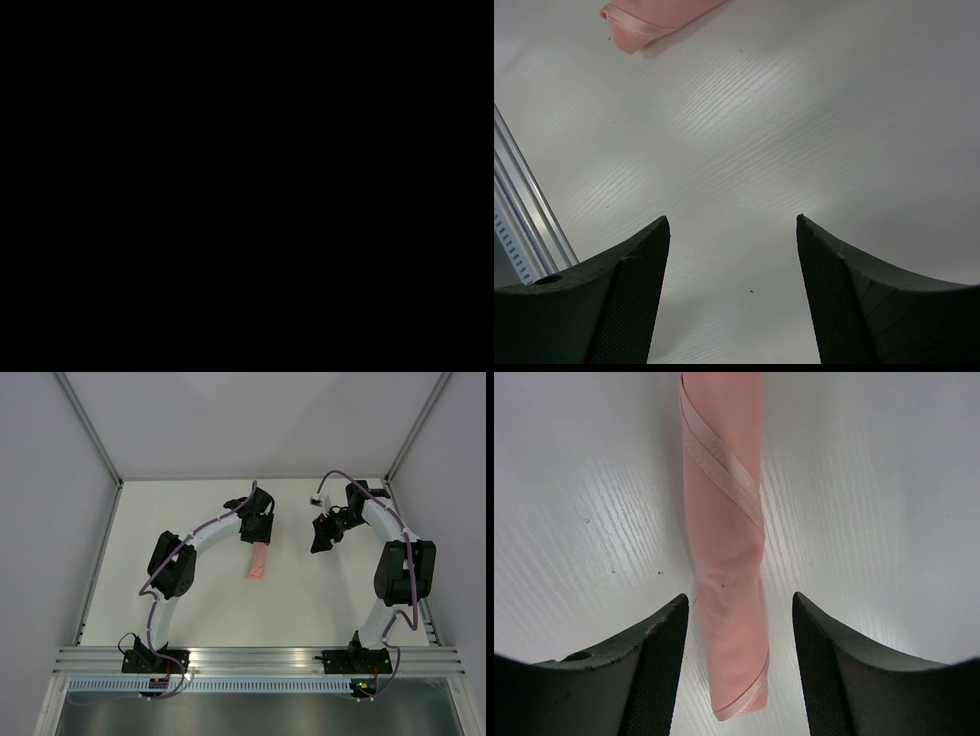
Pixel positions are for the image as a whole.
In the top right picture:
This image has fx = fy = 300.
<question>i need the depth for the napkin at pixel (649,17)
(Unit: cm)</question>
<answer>23.9 centimeters.</answer>
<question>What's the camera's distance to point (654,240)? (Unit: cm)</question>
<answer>12.2 centimeters.</answer>
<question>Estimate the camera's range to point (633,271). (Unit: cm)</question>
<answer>9.8 centimeters.</answer>
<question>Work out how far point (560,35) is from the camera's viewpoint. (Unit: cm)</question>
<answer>32.2 centimeters.</answer>
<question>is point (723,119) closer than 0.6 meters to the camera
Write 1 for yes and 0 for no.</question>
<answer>1</answer>
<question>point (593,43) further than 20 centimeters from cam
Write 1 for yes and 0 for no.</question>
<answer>1</answer>
